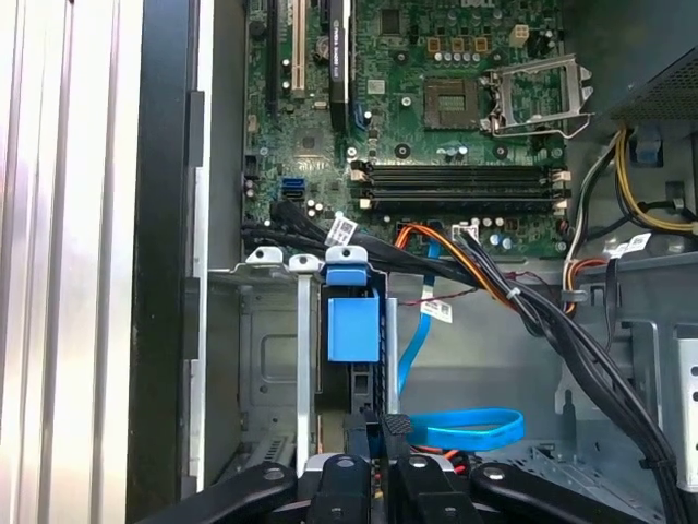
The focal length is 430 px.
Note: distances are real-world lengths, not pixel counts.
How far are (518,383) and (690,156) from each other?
0.23 metres

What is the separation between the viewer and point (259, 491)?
0.326 ft

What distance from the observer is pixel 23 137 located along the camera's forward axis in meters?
0.35

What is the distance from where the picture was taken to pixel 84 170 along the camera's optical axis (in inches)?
13.58

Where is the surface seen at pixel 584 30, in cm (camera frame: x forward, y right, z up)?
(31.6, 17.5, 17.6)

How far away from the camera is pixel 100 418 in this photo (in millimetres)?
328

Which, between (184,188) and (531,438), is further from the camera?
(531,438)

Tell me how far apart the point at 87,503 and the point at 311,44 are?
1.276 feet

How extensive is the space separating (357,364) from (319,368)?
0.054 feet

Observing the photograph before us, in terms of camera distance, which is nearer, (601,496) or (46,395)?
(601,496)

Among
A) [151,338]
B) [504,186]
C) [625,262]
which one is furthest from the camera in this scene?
[504,186]

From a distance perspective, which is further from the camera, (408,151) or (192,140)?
(408,151)

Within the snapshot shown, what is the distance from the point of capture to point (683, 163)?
34.1 centimetres

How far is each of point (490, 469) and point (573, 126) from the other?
287 mm

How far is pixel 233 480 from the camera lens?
0.10 m

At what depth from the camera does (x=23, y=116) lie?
34.9 centimetres

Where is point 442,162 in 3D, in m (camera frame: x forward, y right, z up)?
(0.329, 0.072, 0.081)

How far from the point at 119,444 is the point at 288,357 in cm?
14.5

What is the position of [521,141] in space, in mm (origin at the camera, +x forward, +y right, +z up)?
(331, 134, 98)

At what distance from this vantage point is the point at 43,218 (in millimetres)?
341

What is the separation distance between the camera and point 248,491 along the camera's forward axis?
0.326 ft

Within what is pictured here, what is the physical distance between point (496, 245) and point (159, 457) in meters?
0.26

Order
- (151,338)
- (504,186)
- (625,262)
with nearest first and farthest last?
(151,338) < (625,262) < (504,186)
